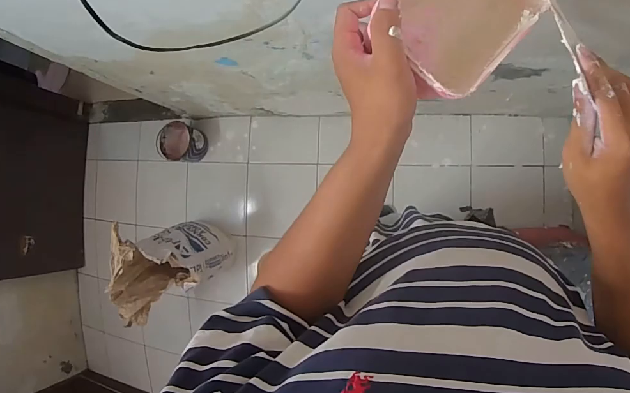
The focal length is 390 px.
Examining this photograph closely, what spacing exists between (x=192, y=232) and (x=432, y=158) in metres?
0.952

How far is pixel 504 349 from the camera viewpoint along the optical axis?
0.229 meters

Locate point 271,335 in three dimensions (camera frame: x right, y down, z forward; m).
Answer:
(-0.042, 0.121, 0.329)

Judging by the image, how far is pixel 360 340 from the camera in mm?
268

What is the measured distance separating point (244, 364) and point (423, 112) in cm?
130.3

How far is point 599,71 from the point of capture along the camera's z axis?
23.3cm

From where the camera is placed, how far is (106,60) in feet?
2.986

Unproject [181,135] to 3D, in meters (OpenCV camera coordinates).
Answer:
(-0.567, -0.238, 1.566)

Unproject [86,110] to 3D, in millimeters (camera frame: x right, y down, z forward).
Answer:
(-1258, -415, 1828)

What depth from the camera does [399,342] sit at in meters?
0.253

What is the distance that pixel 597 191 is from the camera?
0.263 m

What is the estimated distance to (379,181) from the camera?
0.343m

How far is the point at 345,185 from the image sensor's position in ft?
1.120

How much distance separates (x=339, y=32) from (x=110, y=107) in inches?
74.64

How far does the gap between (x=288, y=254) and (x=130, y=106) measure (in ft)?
5.670

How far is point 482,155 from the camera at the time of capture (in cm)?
138.0

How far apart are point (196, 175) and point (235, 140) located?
23.3 cm
